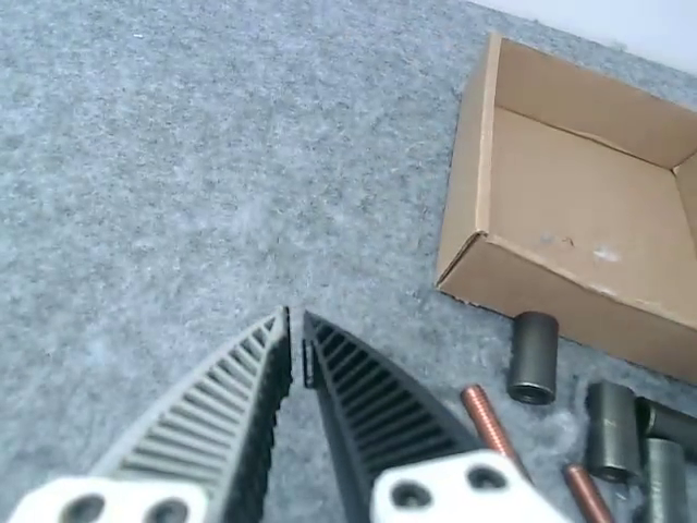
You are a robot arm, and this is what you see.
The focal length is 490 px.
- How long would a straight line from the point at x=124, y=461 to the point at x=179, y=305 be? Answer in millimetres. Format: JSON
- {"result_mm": 114}
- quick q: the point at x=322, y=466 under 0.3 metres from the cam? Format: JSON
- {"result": true}
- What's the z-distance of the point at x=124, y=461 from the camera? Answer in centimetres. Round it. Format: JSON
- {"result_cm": 8}
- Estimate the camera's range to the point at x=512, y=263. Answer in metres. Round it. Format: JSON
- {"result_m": 0.20}
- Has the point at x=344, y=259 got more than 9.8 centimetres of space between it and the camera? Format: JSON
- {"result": true}
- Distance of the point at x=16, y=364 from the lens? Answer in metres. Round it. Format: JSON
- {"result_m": 0.16}
